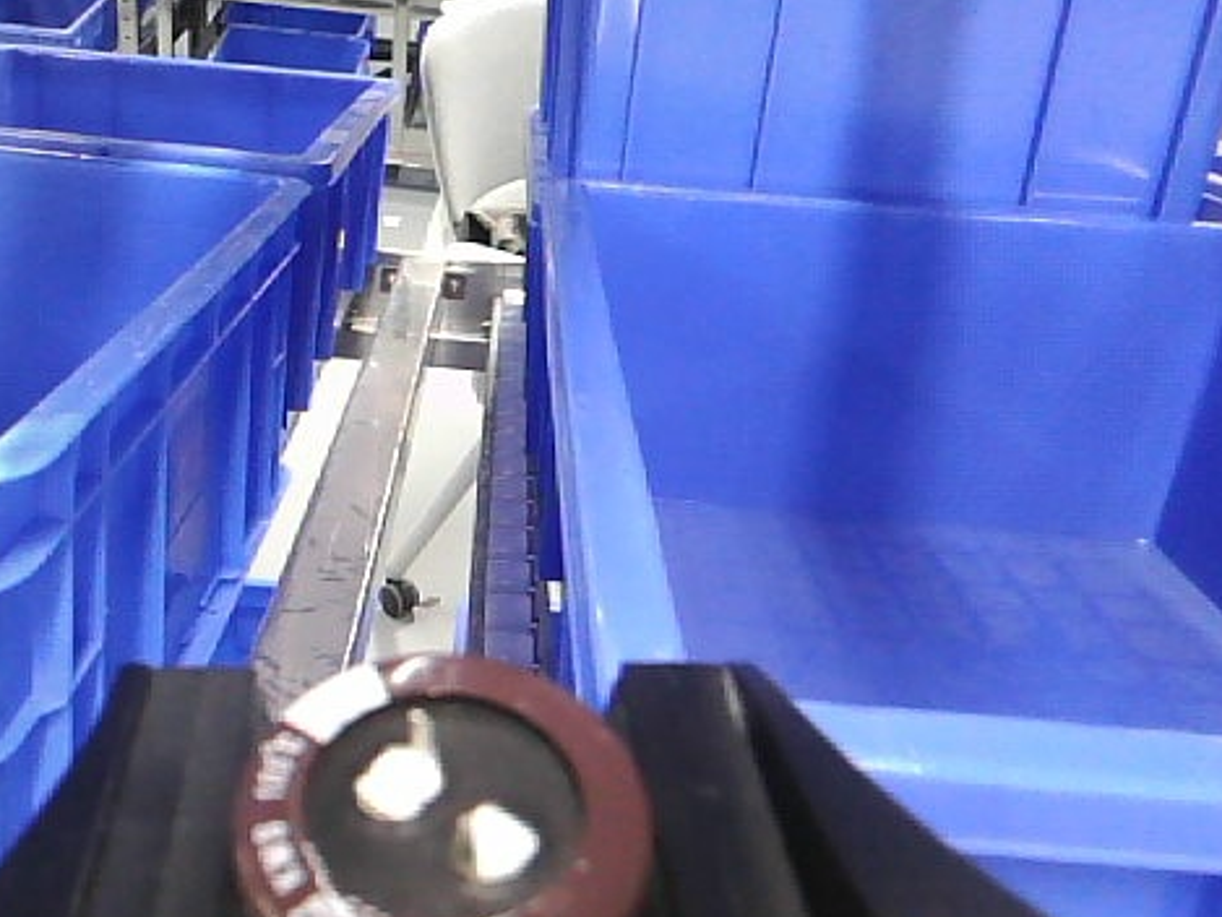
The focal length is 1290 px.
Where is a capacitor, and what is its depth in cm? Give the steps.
Position in the image: (444, 834)
Edge pixels: (235, 864), (650, 864)
Size in pixels = 650 - 235 = 415 px
Actual size ≈ 2.7 cm
Depth = focal length × actual size / size in pixels = 1290 × 2.7 / 415 = 8.4 cm
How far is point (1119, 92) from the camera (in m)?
0.608
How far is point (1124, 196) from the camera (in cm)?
62.5
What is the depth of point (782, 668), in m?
0.543
